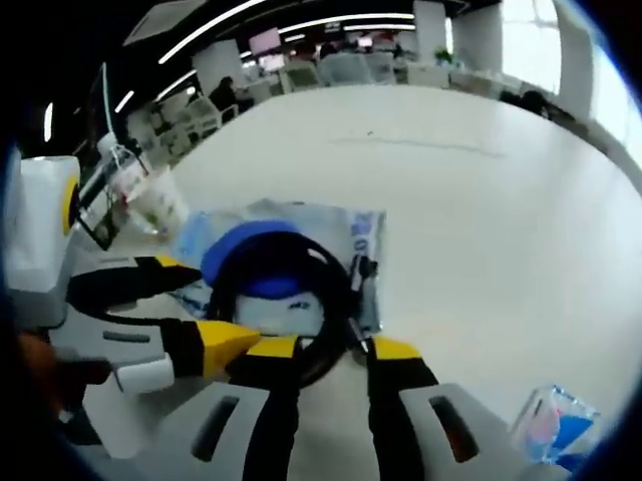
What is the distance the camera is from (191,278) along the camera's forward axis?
0.14 m

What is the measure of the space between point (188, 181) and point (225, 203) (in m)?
0.18

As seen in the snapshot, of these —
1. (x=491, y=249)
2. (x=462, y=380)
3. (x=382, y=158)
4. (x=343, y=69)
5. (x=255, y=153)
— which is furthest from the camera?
(x=343, y=69)

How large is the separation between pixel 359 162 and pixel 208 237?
20.2cm

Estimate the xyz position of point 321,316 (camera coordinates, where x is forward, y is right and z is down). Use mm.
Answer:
(132, -6, 47)

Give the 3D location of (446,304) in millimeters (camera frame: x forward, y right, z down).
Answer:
(129, 81, 42)

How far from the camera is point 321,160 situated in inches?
10.84

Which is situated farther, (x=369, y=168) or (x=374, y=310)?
(x=369, y=168)

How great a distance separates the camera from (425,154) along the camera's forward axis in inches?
9.99

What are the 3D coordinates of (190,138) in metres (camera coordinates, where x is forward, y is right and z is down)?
(2.842, -2.526, -1.893)

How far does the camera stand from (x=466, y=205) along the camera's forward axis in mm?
184

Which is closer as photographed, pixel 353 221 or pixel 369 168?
pixel 353 221

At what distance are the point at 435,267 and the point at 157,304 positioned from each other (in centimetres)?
27.0

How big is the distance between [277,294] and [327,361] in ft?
0.20

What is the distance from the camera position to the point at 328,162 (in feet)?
0.88

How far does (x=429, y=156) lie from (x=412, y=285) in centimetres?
19.7

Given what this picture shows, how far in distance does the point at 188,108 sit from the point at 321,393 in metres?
3.71

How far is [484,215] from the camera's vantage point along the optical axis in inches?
6.75

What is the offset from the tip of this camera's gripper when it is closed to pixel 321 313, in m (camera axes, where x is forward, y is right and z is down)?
(0.006, -0.018, -0.010)

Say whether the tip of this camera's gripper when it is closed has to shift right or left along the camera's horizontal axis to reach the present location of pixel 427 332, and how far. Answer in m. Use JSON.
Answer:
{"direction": "right", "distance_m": 0.052}

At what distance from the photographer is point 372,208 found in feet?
0.65

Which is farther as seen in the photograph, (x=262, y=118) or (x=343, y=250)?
(x=262, y=118)

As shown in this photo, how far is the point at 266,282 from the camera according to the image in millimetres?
151

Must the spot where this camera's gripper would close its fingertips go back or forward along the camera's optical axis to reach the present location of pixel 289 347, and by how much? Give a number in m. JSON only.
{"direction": "back", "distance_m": 0.040}

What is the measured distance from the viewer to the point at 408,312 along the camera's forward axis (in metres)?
0.13

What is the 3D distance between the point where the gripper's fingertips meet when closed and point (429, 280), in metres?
0.07

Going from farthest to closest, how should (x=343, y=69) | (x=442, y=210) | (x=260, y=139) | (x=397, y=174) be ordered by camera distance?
(x=343, y=69) > (x=260, y=139) > (x=397, y=174) > (x=442, y=210)
